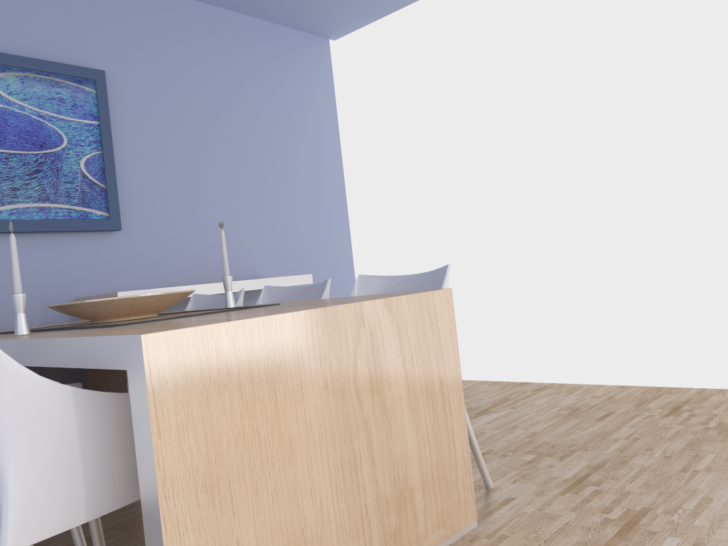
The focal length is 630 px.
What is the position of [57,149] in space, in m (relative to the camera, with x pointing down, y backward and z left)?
(-0.65, -3.31, 1.61)

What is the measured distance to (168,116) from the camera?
12.8ft

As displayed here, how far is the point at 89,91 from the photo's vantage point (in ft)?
11.4

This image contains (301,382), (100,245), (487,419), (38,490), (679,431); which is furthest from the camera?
(100,245)

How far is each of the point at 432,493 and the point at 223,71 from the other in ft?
11.0

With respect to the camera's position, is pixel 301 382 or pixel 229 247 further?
pixel 229 247

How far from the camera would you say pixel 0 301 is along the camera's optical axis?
10.2 ft

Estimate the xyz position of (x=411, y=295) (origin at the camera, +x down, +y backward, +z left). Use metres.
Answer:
(0.06, -1.75, -0.13)

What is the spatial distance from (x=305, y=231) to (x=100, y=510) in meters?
3.50

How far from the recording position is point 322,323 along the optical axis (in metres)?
1.49

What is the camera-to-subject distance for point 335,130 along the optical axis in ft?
16.3

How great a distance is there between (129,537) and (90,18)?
286 cm

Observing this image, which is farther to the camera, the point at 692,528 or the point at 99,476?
the point at 692,528

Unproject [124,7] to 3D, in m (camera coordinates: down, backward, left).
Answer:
(-1.58, -3.74, 1.42)

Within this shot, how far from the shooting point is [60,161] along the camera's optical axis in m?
3.32

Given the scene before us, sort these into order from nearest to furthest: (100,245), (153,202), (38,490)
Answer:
(38,490)
(100,245)
(153,202)

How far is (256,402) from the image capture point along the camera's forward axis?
133 centimetres

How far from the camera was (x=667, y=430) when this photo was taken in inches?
105

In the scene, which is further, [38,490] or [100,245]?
[100,245]

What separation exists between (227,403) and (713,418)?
93.0 inches

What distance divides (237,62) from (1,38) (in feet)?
4.89

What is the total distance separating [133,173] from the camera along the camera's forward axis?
12.1 ft

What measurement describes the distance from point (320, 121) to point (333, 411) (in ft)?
12.1
